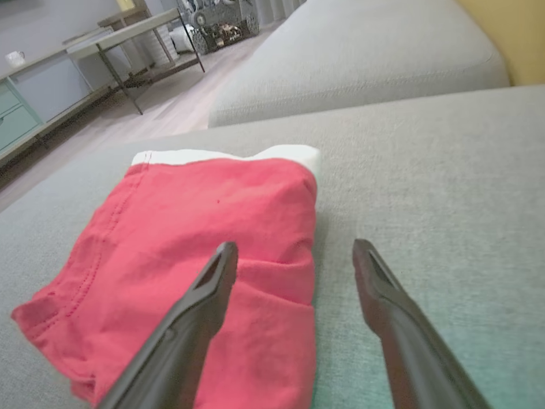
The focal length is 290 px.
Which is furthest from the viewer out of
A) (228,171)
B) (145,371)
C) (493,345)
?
(228,171)

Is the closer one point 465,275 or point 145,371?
point 145,371

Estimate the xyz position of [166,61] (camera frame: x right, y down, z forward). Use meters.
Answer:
(-1.090, -1.473, 3.112)

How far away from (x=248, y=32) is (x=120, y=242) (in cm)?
332.7

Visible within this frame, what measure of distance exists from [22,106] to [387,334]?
251.5 centimetres

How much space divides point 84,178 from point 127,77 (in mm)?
2713

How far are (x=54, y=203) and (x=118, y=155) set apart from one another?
117 millimetres

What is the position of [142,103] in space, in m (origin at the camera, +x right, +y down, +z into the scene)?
(-0.971, -0.754, 2.255)

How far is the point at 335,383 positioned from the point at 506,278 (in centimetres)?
9.5

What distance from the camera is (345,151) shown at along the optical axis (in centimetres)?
24.9

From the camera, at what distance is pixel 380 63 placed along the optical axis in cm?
48.2

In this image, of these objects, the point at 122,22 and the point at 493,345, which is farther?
the point at 122,22

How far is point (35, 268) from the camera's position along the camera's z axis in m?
0.27

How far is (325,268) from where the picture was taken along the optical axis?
162mm

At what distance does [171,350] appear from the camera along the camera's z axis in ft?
0.21

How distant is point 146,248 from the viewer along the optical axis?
15.8 centimetres

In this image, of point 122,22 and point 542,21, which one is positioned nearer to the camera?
point 542,21

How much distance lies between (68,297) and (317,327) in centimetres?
13.7

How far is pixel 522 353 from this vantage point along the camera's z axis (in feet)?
0.34

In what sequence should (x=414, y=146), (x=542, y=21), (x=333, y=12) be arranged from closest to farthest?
(x=414, y=146) → (x=542, y=21) → (x=333, y=12)

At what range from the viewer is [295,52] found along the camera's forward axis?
614 mm

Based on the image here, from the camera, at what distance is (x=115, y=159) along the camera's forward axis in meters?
0.44

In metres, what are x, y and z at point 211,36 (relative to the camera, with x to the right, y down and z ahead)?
(-0.601, -1.665, 2.985)
